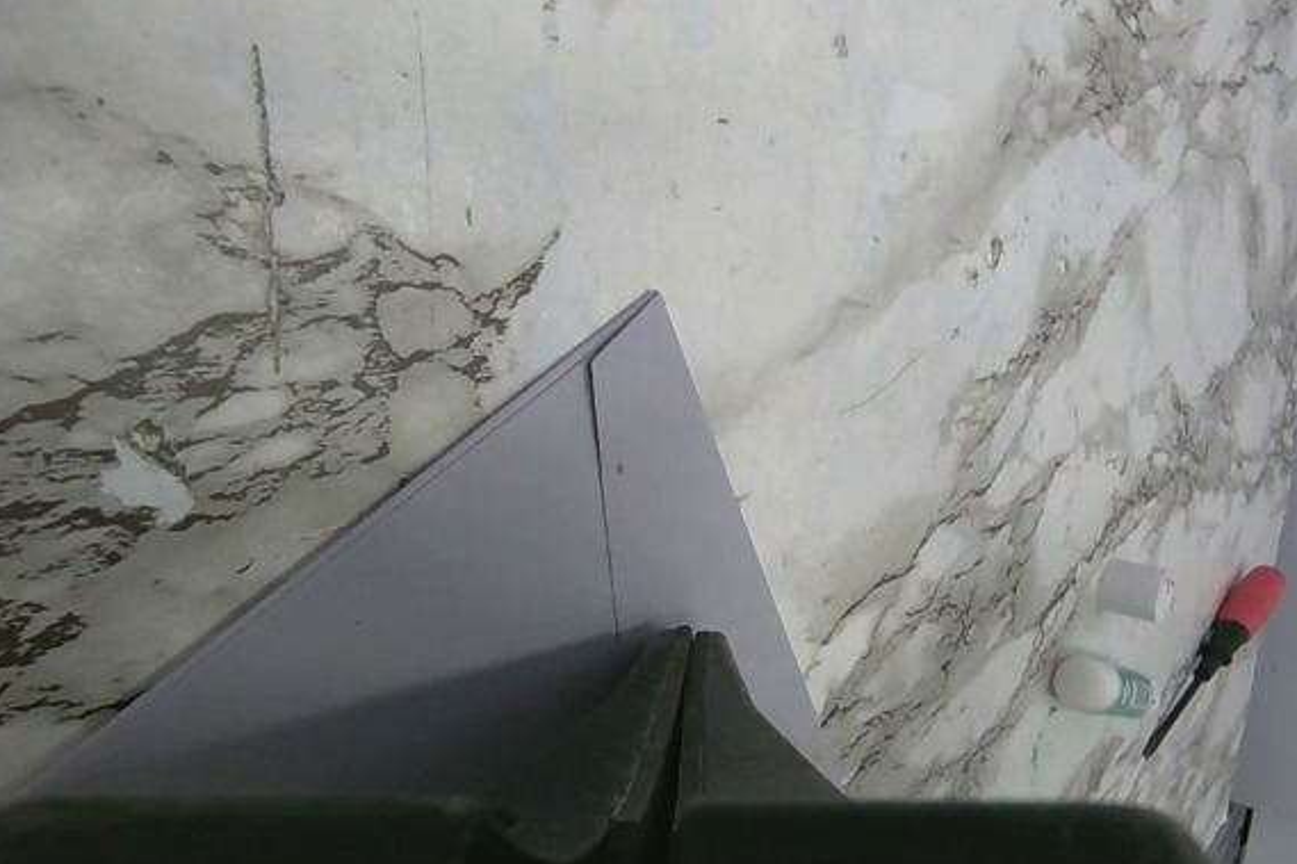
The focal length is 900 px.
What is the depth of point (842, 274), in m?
0.169
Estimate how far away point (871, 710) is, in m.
0.214
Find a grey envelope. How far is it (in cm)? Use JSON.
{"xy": [425, 641], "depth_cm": 11.7}
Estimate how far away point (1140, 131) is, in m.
0.268
